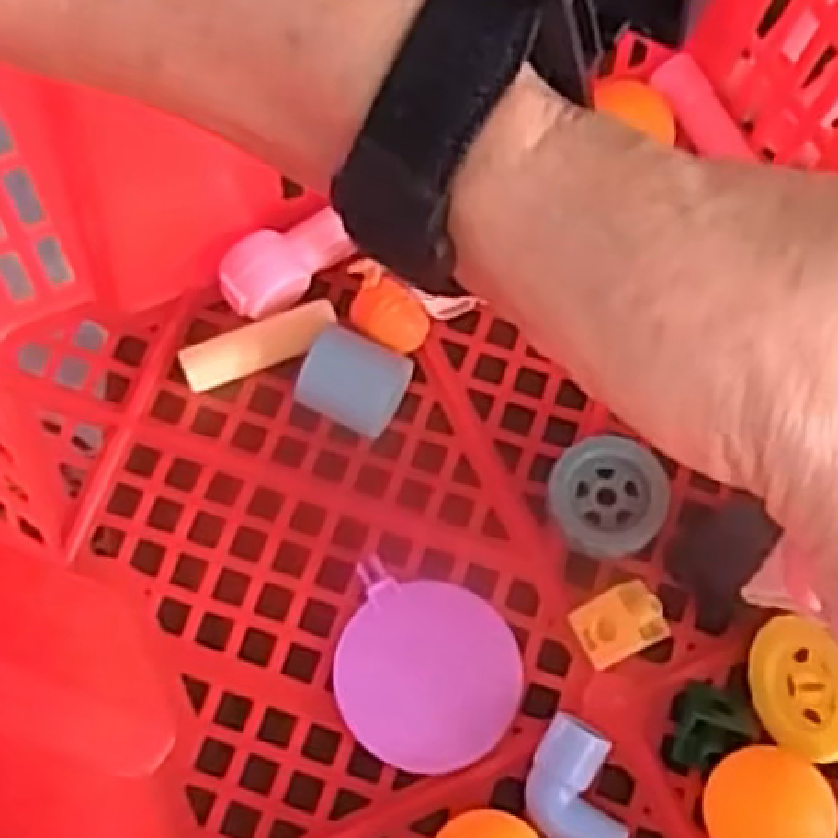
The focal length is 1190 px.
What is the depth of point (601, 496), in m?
0.383
